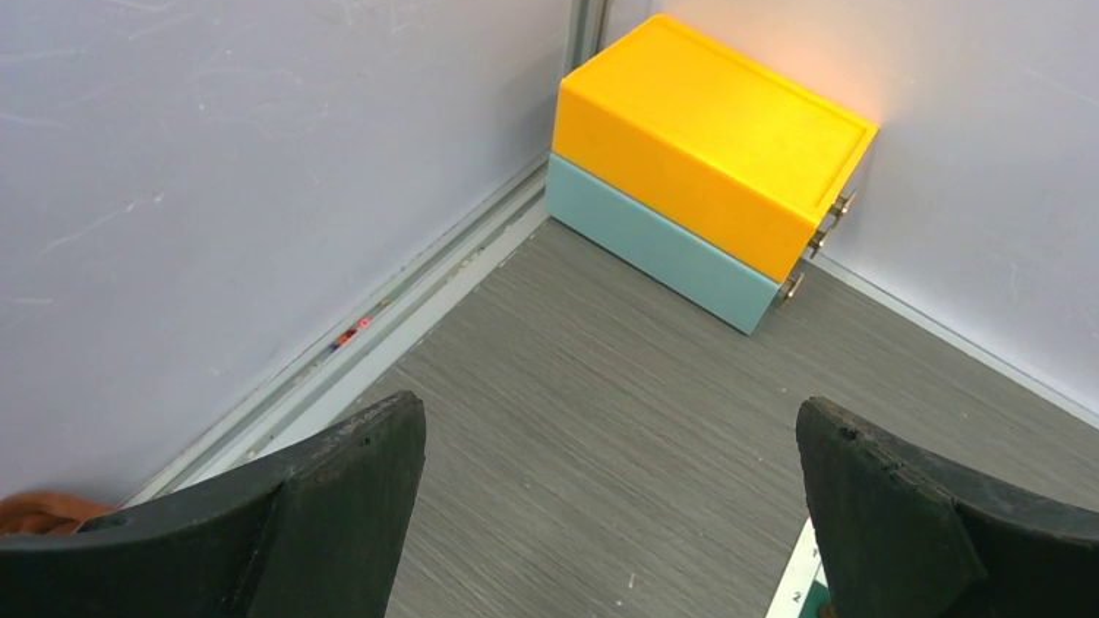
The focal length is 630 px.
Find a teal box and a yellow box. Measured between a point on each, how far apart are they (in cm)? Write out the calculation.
Teal box: pixel (659, 248), depth ≈ 55.9 cm
Yellow box: pixel (704, 125), depth ≈ 50.4 cm
Offset in the image plane ≈ 9.7 cm
Depth offset = 55.9 - 50.4 = 5.5 cm
Distance = √(offset in the image plane² + depth offset²) = √(9.7² + 5.5²) = 11.2 cm
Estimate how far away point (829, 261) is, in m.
0.650
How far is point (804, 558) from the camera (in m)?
0.470
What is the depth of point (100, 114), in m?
0.301
